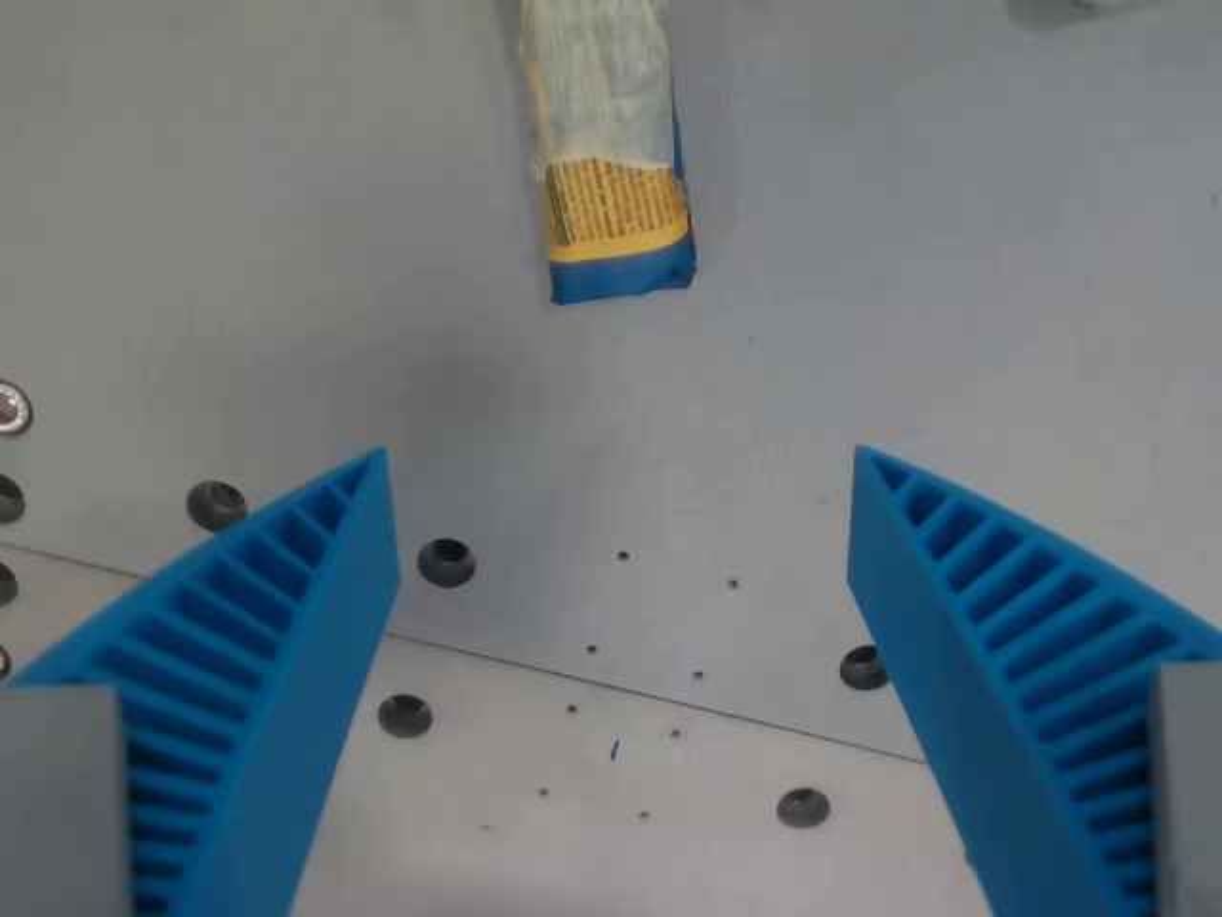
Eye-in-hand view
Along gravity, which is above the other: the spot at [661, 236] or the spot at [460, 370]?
spot at [661, 236]
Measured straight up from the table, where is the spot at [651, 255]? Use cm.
2.3
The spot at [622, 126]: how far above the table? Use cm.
2.7
